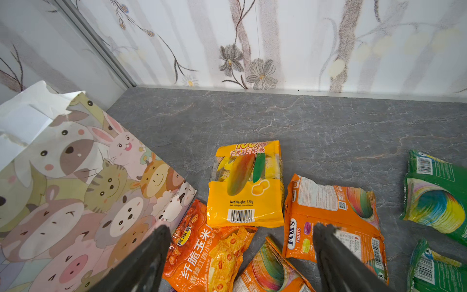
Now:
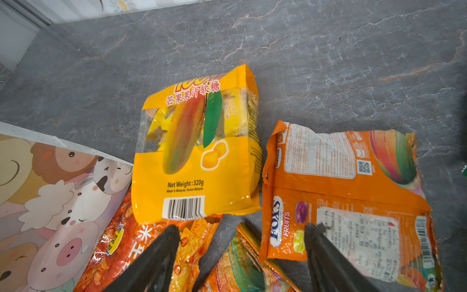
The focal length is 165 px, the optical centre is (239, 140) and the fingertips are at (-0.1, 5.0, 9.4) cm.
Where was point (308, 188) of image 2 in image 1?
[311, 214]
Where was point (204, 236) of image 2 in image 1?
[245, 240]
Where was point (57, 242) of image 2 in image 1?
[154, 229]
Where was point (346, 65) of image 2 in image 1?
[335, 146]
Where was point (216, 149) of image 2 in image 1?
[261, 184]
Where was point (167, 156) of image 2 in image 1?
[230, 185]
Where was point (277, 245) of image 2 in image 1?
[292, 248]
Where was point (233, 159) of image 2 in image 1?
[272, 190]
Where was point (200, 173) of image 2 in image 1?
[251, 196]
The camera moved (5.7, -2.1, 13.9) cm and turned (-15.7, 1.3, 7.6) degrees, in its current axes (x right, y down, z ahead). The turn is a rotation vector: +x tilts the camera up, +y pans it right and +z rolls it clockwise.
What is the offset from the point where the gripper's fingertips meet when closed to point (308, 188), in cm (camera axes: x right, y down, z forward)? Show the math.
Match in image 1: (311, 214)
Lens distortion: small, but non-square pixels can throw off triangulation
Estimated depth ~ 15.5 cm
Right of the camera ~ 6.5 cm
Down from the camera ~ 4.2 cm
From the fingertips = (right, down, depth) - fingertips = (6.5, 4.2, 15.5) - (-0.1, 5.0, 9.4) = (6.6, -0.8, 6.1) cm
Would the fingertips close on that exact spot? no
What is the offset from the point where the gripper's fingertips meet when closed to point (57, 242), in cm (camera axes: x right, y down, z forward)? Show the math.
Match in image 1: (154, 229)
Lens distortion: small
Corrected for the turn = (154, 229) rotated by (15.7, -1.3, -7.6) degrees = (167, 187)
Disparity in x = 167 - 57 = 110 px
Pixels from centre = 167 - 239 = -72 px
Depth = (focal length * move right - pixels from centre * move ahead) / disparity = (165 * 5.7 - (-72) * 13.9) / 110 = (940.5 - (-1000.8)) / 110 = 1941.3 / 110 = 17.6 cm
Right of the camera ~ -19.5 cm
Down from the camera ~ 10.2 cm
From the fingertips = (right, down, depth) - fingertips = (-19.5, 10.2, 17.6) - (-0.1, 5.0, 9.4) = (-19.4, 5.2, 8.2) cm
Would the fingertips close on that exact spot? no
